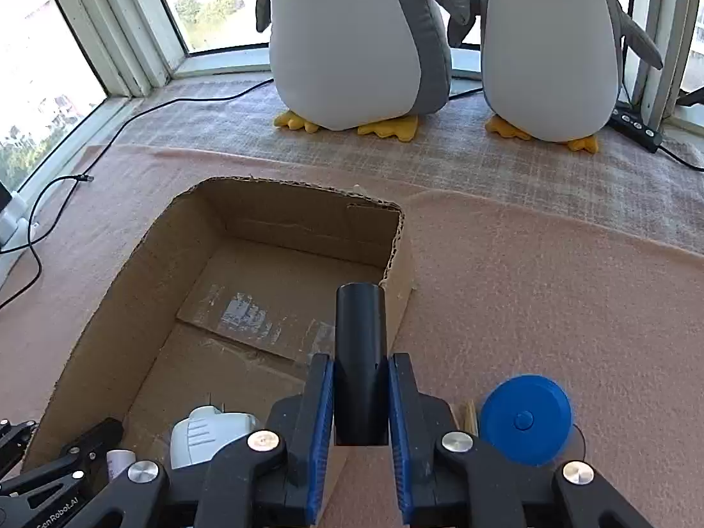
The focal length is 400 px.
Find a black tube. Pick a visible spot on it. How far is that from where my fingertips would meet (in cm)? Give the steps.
Where the fingertips would meet: pixel (363, 373), depth: about 12.9 cm
Black tube: pixel (360, 351), depth: about 11.5 cm
Ahead = object depth - fingertip depth = 11.5 - 12.9 = -1.4 cm
Right of the fingertips: about -0.1 cm
Down from the fingertips: about -1.1 cm
Distance = sqrt(ahead^2 + right^2 + down^2) = sqrt((-1.4)^2 + (-0.1)^2 + (-1.1)^2) = 1.8 cm
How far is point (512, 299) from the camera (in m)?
0.234
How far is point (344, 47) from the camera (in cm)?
29.4
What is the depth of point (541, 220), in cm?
26.3
